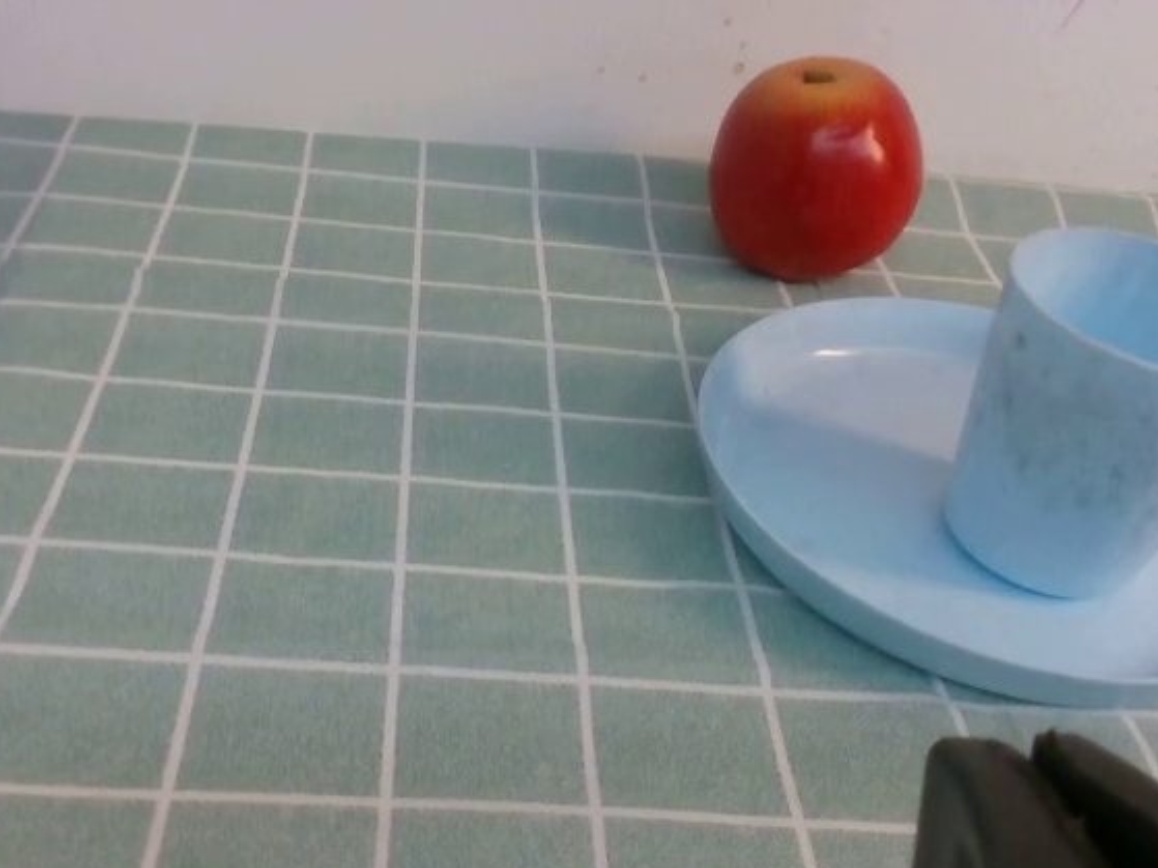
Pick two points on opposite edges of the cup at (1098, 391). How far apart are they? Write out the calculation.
Actual size ≈ 10.4 cm
Edges: (1047, 595), (1137, 237)
Size in the image = √((1137 - 1047)² + (595 - 237)²) = 369 px
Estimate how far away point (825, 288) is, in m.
0.506
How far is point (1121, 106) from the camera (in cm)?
58.8
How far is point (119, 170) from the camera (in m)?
0.519
